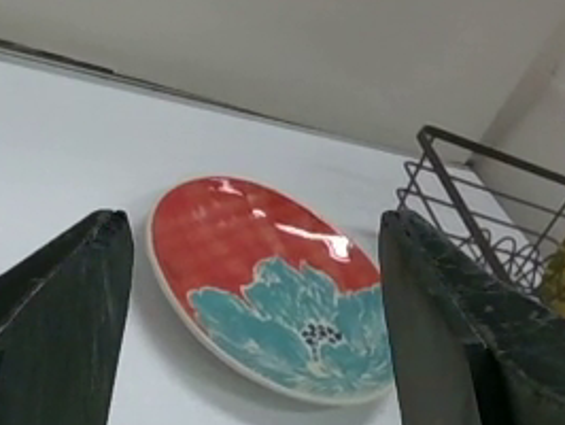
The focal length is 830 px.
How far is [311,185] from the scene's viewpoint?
78.0 centimetres

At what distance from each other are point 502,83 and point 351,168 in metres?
0.280

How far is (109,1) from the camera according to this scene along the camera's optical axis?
2.395 feet

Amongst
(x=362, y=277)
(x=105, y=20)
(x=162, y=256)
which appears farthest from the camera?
(x=105, y=20)

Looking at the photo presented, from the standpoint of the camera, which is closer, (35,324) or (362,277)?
(35,324)

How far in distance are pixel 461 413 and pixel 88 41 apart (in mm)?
716

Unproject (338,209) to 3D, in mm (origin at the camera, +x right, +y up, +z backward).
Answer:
(52, 4, -775)

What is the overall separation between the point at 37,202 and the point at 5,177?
0.030 m

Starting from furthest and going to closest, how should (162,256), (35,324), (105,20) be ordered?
(105,20) > (162,256) > (35,324)

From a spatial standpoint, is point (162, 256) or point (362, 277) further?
point (362, 277)

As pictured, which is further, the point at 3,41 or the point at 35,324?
the point at 3,41

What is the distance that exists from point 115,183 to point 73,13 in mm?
191

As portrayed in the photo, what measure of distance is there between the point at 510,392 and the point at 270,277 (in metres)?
0.558

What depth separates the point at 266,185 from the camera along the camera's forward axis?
0.681 m

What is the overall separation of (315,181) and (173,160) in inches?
6.16

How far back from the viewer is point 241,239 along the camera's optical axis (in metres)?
0.639

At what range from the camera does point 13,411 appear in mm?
90

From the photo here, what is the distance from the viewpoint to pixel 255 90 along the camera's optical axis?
0.868 m

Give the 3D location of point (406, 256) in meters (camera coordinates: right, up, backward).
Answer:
(0.018, -0.006, -0.120)

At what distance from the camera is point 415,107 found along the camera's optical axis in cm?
98.1

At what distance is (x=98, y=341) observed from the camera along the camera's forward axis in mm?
126

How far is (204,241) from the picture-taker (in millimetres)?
613

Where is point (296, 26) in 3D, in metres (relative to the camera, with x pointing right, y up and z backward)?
(0.014, 0.189, -0.829)
